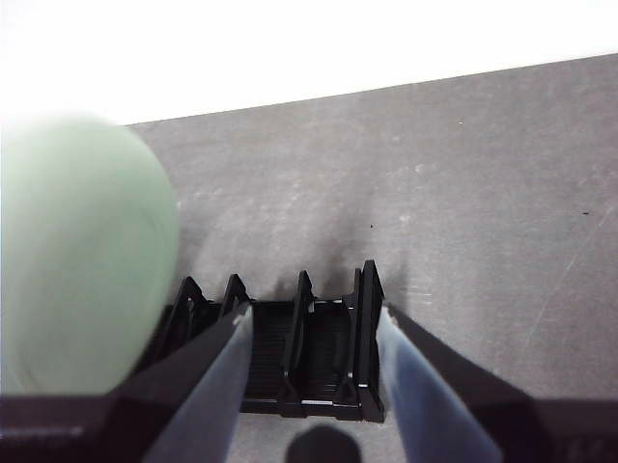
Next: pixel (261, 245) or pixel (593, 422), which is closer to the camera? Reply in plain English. Pretty sure it's pixel (593, 422).
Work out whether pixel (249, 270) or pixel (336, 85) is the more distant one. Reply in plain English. pixel (336, 85)
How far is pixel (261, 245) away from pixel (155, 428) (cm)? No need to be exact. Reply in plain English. Close to 48 centimetres.
